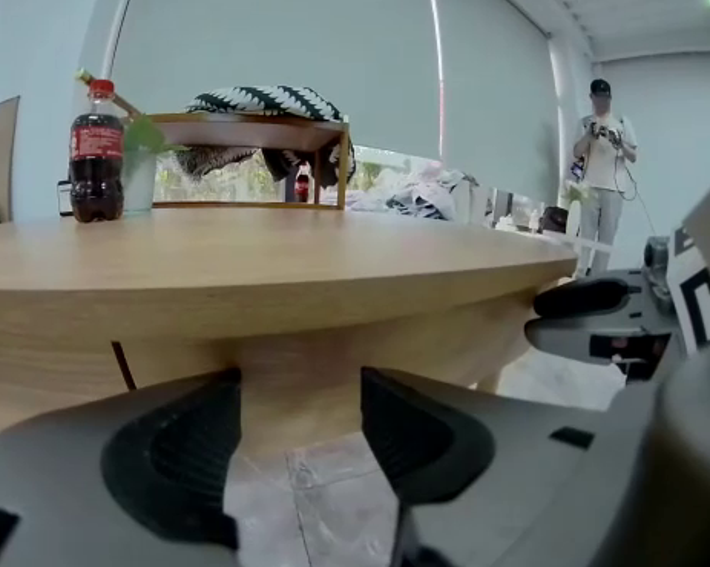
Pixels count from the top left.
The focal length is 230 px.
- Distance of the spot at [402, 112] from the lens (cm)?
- about 105.0 centimetres
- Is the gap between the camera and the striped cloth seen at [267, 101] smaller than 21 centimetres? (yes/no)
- no
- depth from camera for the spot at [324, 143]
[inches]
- about 25.5 inches
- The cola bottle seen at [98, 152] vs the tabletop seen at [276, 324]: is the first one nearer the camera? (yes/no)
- no
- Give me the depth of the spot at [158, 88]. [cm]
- about 55.0 centimetres
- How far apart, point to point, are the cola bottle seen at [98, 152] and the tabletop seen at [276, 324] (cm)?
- about 26.7 centimetres
